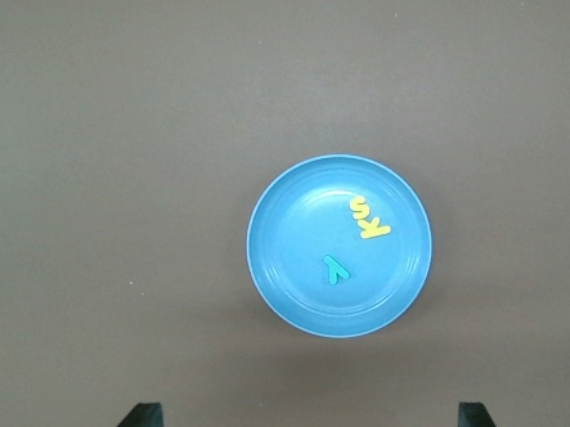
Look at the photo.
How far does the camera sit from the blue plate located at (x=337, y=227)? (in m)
That's 0.543 m.

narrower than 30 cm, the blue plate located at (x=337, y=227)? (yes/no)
Yes.

